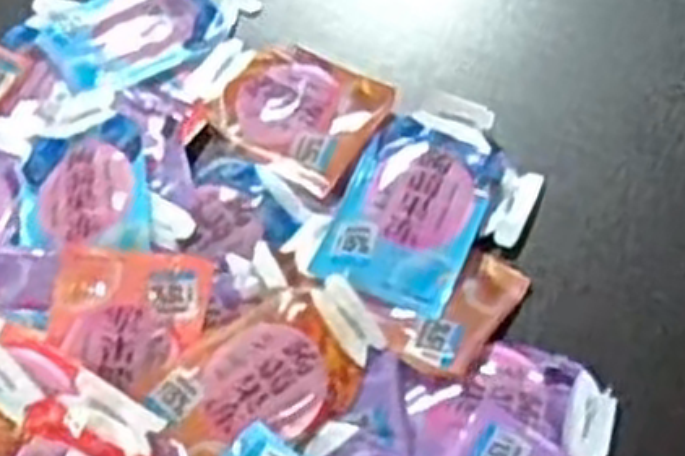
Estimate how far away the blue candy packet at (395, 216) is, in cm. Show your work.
Edges: (455, 122), (373, 301)
Physical size ≈ 6.8 cm
Size in pixels = √((455 - 373)² + (301 - 122)²) = 197 px
Focal length ≈ 1190 px
Distance = focal length × physical size / size in pixels = 1190 × 6.8 / 197 = 41.1 cm
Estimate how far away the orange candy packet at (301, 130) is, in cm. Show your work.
Edges: (236, 74), (364, 150)
Physical size ≈ 5.5 cm
Size in pixels = √((364 - 236)² + (150 - 74)²) = 149 px
Distance = focal length × physical size / size in pixels = 1190 × 5.5 / 149 = 43.9 cm
